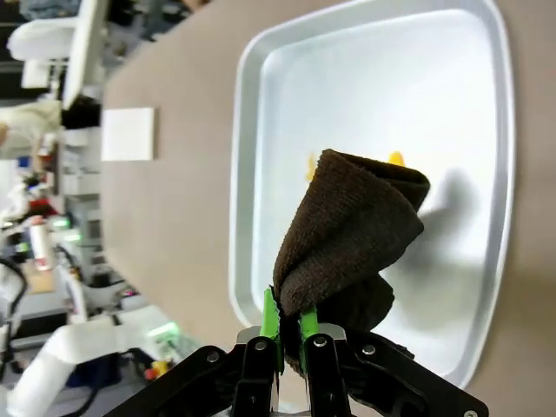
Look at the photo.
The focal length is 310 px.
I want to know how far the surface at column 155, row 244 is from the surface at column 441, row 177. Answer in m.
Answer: As the crow flies, the surface at column 155, row 244 to the surface at column 441, row 177 is 0.566 m.
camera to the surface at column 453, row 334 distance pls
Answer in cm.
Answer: Looking through the camera, the surface at column 453, row 334 is about 23.2 cm away.
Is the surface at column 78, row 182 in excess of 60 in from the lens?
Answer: yes
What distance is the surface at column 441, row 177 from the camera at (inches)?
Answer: The z-distance from the camera to the surface at column 441, row 177 is 9.2 in.
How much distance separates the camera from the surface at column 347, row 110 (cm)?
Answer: The camera is separated from the surface at column 347, row 110 by 29.2 cm.
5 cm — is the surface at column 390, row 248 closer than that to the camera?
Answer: no
